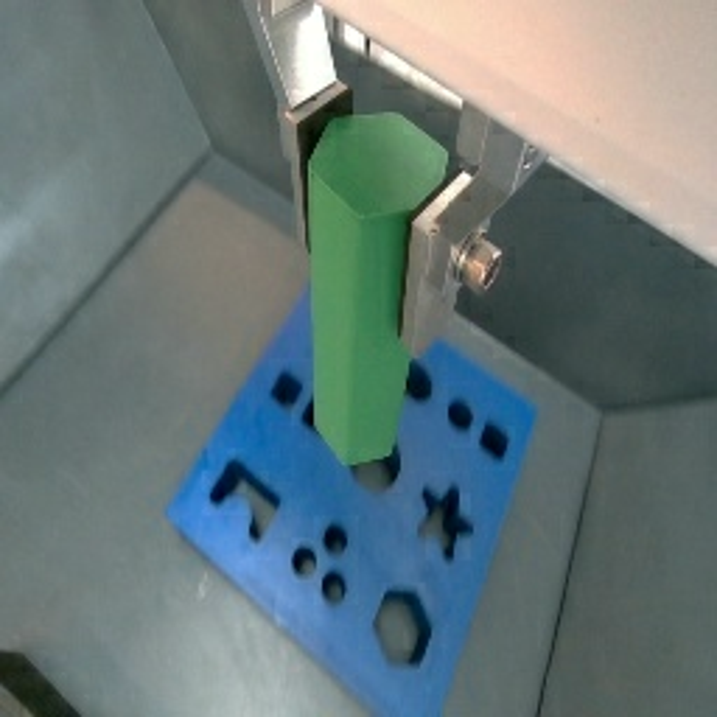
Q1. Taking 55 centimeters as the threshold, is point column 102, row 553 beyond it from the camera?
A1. No

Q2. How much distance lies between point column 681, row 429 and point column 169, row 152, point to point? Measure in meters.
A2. 0.570 meters

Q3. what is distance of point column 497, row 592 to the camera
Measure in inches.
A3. 14.9 inches

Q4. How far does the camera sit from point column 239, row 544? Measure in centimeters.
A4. 33.2 centimeters

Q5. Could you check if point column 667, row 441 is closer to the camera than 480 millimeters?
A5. Yes

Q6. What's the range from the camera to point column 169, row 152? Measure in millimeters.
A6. 512 millimeters

